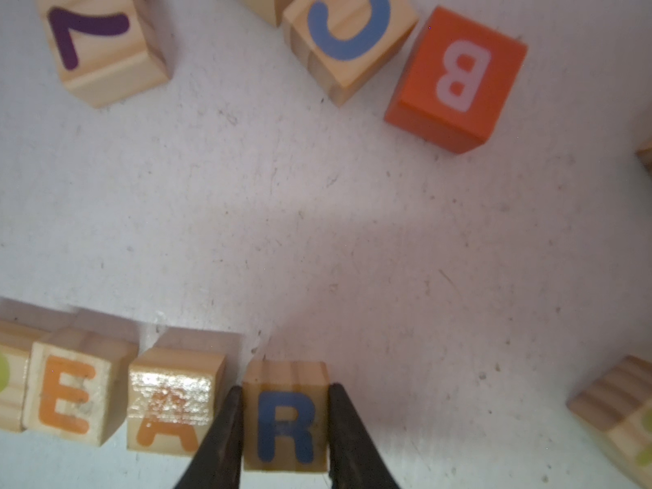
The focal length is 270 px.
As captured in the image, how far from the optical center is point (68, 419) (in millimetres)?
83

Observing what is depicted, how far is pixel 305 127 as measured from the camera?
100mm

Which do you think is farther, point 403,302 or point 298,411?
point 403,302

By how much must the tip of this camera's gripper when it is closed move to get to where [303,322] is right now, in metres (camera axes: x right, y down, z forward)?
(0.003, -0.023, 0.010)

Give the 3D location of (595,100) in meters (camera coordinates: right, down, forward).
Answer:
(0.094, -0.047, 0.110)

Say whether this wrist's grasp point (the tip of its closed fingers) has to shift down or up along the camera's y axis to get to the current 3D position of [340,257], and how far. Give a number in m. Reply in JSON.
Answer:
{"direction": "up", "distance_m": 0.046}

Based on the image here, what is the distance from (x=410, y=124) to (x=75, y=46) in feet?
0.365

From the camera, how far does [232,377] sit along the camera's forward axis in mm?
103

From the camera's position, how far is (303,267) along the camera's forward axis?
10.3cm

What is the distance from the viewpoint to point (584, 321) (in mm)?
114

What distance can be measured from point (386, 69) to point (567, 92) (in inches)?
2.53

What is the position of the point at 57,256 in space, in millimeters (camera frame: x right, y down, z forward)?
(-104, 5, 93)

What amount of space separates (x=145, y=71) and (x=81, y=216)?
5.6cm

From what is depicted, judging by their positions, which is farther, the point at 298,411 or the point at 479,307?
the point at 479,307

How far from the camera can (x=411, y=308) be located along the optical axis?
0.108m

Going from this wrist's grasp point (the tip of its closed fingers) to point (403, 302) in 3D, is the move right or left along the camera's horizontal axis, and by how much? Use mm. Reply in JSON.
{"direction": "right", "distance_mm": 40}

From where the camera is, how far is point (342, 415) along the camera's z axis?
0.079 meters

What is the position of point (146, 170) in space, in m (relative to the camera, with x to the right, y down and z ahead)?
(-0.067, -0.026, 0.095)

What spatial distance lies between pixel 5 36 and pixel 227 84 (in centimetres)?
8.6

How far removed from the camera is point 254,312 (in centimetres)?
10.2

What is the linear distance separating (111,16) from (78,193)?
5.8 cm

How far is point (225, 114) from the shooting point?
9.7 cm

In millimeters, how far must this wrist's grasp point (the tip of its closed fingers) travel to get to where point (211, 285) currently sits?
49

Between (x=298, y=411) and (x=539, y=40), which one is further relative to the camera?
(x=539, y=40)

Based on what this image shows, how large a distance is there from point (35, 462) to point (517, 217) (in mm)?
209
